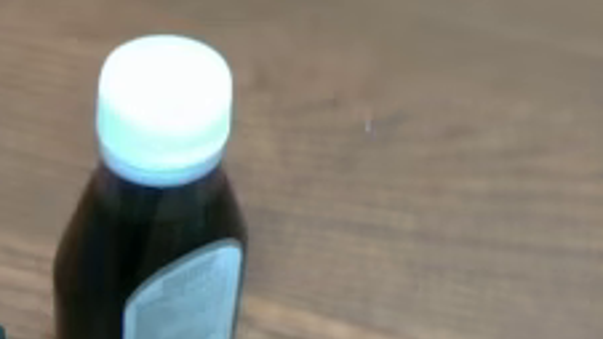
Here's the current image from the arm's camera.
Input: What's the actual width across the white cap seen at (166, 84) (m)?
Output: approx. 0.029 meters
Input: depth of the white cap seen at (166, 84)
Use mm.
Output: approx. 195 millimeters
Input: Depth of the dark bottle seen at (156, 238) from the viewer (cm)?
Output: approx. 20.2 centimeters
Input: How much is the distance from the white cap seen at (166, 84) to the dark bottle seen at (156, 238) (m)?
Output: approx. 0.037 meters
